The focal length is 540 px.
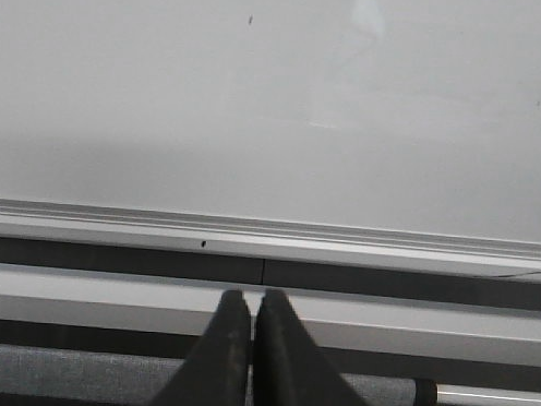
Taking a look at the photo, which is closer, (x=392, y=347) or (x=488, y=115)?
(x=488, y=115)

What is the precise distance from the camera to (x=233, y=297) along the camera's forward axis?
10.6cm

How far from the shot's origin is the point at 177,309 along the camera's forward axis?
0.267m

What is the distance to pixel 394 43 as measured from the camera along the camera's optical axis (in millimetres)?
181

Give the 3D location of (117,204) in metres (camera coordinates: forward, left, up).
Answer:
(0.231, 0.066, -0.001)

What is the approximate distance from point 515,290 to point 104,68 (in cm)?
19.9

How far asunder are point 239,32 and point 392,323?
6.42 inches

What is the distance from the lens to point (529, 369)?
282mm

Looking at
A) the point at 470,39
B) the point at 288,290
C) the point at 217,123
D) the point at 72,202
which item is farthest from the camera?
the point at 288,290

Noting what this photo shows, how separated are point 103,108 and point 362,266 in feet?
0.427

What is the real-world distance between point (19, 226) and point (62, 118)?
0.209 ft

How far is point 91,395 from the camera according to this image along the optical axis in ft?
1.030

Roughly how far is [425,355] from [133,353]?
6.02 inches

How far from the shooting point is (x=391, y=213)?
0.225 metres

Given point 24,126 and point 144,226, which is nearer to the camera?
point 24,126

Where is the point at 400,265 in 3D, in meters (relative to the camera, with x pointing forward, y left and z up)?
(0.241, -0.057, -0.027)

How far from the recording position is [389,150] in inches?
8.14

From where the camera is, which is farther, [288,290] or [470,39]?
[288,290]

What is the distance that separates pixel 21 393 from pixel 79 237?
13.2 cm

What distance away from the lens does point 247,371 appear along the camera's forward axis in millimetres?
86

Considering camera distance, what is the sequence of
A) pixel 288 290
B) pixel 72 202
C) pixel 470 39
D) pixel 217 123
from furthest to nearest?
pixel 288 290 → pixel 72 202 → pixel 217 123 → pixel 470 39

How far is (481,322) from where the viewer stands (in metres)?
0.272

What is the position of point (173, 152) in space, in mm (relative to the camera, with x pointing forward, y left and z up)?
(212, 38, 20)
